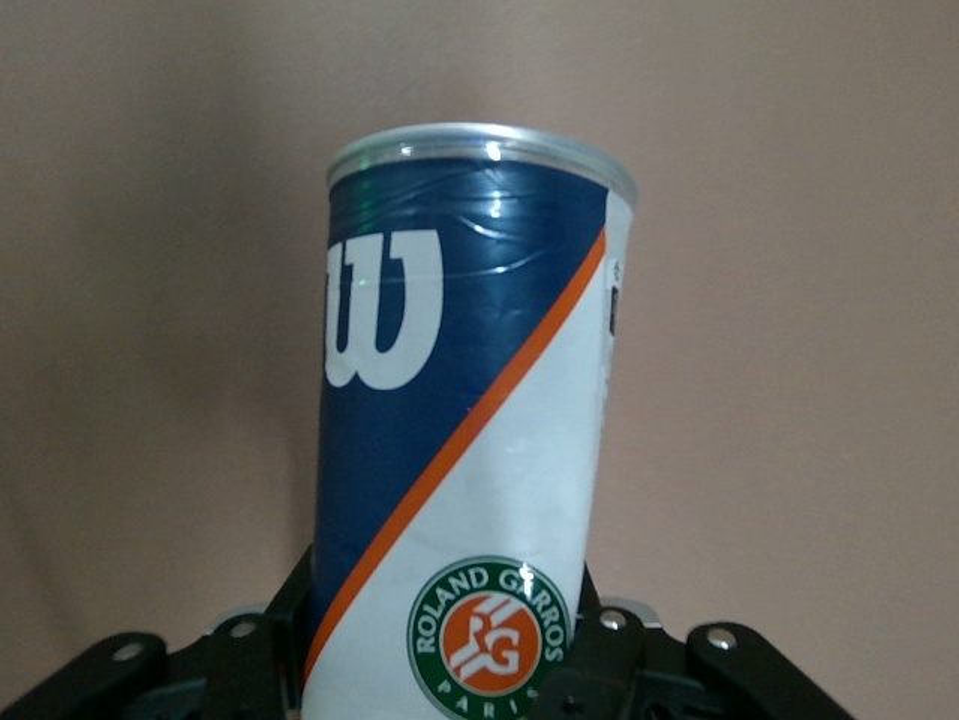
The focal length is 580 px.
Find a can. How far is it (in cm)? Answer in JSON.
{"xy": [477, 248], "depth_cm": 10.8}
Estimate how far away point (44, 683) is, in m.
0.100
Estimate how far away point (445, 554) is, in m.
0.109
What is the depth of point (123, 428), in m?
0.211
